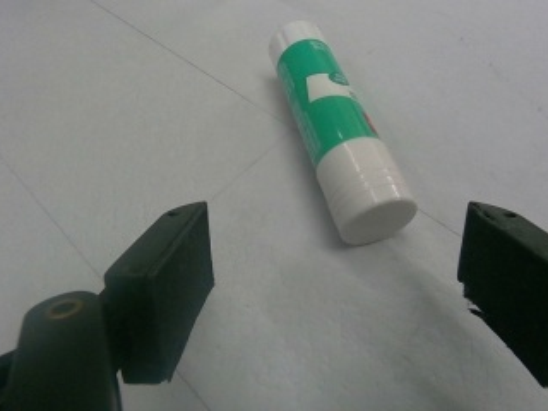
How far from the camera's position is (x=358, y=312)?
0.12 meters

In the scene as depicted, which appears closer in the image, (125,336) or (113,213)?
(125,336)

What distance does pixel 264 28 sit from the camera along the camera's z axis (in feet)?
0.65

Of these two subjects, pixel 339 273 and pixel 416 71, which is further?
pixel 416 71

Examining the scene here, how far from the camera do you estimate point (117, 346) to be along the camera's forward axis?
69 millimetres

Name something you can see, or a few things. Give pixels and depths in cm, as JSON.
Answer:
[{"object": "glue stick", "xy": [339, 129], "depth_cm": 12.1}]

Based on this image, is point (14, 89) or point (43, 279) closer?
point (43, 279)

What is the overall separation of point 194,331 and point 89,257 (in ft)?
0.16

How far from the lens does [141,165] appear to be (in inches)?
6.18

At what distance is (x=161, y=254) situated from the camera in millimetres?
72

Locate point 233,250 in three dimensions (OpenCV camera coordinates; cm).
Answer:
(-1.4, 1.6, 13.1)

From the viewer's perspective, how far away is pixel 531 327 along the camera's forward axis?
6.8 centimetres

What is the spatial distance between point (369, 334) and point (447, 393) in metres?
0.03

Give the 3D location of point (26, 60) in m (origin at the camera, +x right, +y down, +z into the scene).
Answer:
(-0.130, -0.076, 0.205)

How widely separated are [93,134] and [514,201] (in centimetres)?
17.4

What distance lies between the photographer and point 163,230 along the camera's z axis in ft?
0.27

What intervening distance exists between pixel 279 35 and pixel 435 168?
0.276 ft

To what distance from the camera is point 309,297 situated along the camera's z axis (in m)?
0.12
